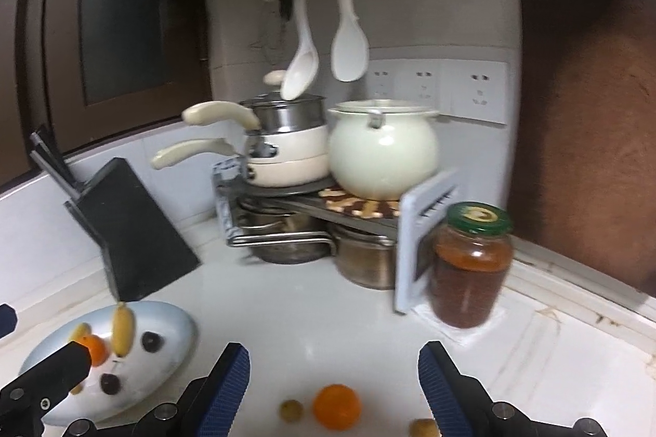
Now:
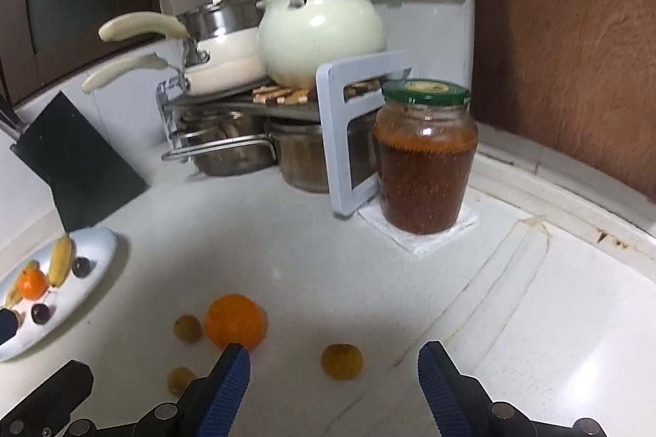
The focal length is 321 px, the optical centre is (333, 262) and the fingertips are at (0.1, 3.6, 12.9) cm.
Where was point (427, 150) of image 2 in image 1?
[477, 269]
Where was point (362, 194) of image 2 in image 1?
[417, 294]
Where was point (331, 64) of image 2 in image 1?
[413, 196]
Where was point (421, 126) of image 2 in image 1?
[474, 249]
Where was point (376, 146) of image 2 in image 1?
[434, 258]
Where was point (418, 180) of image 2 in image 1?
[469, 290]
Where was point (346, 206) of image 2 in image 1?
[407, 306]
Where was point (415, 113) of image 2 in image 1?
[470, 239]
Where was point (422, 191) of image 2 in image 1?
[470, 298]
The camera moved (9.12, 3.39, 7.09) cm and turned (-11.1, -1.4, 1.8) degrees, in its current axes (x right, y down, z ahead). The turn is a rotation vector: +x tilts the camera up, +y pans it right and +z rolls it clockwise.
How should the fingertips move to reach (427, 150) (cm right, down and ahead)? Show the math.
Same point in image 1: (477, 269)
Lens distortion: too large to triangulate
Depth: about 25.3 cm
Right of the camera: about 8.0 cm
Down from the camera: about -9.5 cm
Offset = (right, down, depth) - fingertips = (8.0, -9.5, 25.3) - (0.1, 3.6, 12.9) = (7.9, -13.1, 12.4) cm
Would closing now pinch that exact spot? no
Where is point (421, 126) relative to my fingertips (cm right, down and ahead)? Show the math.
Same point in image 1: (474, 249)
Lens distortion: too large to triangulate
Depth: about 24.8 cm
Right of the camera: about 7.5 cm
Down from the camera: about -11.5 cm
Offset = (right, down, depth) - fingertips = (7.5, -11.5, 24.8) - (0.1, 3.6, 12.9) = (7.4, -15.1, 11.9) cm
Would closing now pinch that exact spot? no
